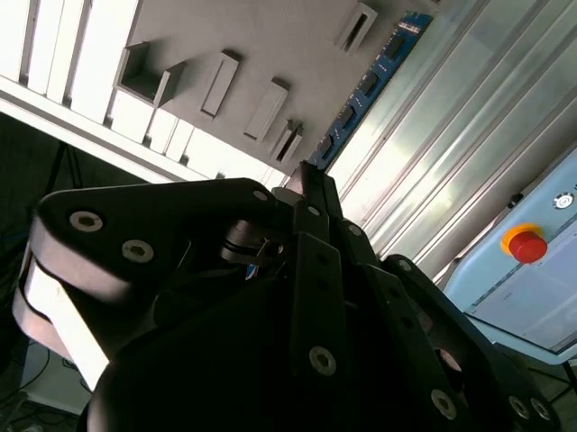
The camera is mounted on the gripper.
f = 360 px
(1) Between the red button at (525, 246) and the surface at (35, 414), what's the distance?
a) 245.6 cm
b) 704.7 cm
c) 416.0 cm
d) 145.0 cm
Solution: a
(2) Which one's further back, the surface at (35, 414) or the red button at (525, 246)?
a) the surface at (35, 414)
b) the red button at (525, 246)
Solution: a
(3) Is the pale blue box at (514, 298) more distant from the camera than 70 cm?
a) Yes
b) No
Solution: b
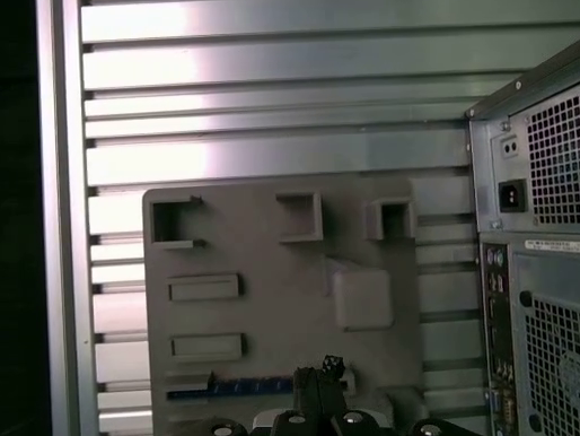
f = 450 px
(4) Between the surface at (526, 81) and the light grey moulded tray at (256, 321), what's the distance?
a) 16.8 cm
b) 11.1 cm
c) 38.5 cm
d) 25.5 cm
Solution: d
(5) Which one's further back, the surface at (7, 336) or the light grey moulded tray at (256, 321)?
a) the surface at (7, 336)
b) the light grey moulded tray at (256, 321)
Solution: a
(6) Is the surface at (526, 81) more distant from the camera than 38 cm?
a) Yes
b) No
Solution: b
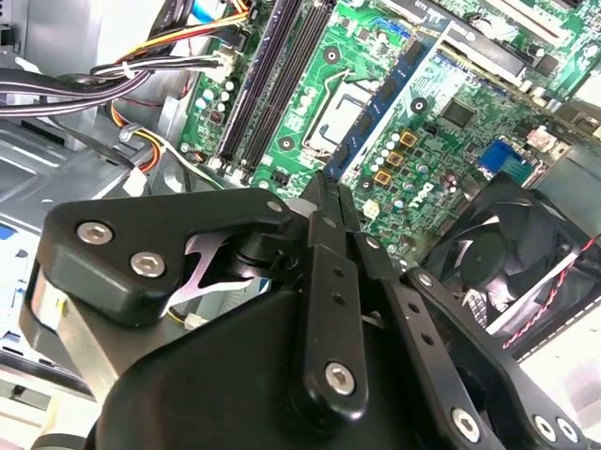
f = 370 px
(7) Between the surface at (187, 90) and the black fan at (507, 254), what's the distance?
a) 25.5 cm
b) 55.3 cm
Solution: a
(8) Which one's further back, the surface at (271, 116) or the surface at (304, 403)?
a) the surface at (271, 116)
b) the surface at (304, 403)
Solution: a
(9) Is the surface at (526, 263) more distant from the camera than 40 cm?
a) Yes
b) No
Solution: b
